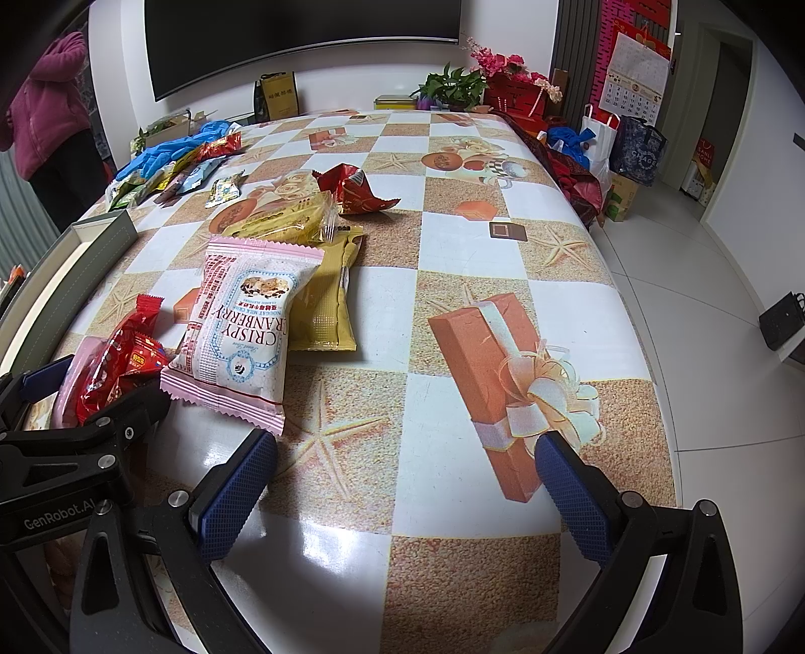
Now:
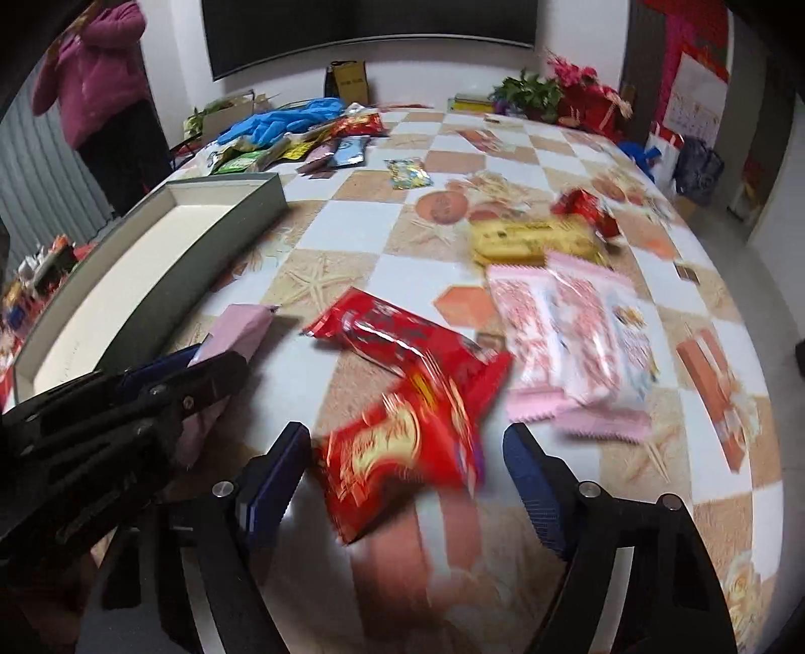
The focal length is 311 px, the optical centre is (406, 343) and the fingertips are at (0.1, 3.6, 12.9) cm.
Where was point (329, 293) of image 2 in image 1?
[125, 308]
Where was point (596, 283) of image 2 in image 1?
[245, 258]
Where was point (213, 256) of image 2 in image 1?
[77, 287]
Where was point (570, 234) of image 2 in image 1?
[295, 214]
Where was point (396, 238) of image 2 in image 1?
[181, 254]
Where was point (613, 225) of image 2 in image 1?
[362, 192]
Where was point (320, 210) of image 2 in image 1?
[151, 237]
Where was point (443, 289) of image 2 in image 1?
[186, 293]
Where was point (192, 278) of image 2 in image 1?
[64, 308]
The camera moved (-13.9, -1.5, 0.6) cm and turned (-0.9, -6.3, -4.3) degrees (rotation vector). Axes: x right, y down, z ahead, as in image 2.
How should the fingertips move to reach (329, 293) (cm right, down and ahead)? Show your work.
Match in image 1: (125, 308)
Lens distortion: too large to triangulate
Depth ~ 16.9 cm
Right of the camera = (x - centre x) * depth / focal length = (329 - 406) * 16.9 / 311 = -4.2 cm
Down from the camera = (y - centre y) * depth / focal length = (293 - 343) * 16.9 / 311 = -2.7 cm
From the fingertips = (right, down, depth) - fingertips = (-4.2, -2.7, 16.9) - (0.1, 3.6, 12.9) = (-4.3, -6.3, 4.0) cm
Would closing now pinch that exact spot? no
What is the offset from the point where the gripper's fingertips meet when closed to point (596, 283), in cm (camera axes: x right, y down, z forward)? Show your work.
Match in image 1: (245, 258)
Lens distortion: too large to triangulate
Depth ~ 11.6 cm
Right of the camera ~ 8.4 cm
Down from the camera ~ -2.7 cm
From the fingertips = (right, down, depth) - fingertips = (8.4, -2.7, 11.6) - (0.1, 3.6, 12.9) = (8.3, -6.3, -1.3) cm
Would closing now pinch that exact spot? no
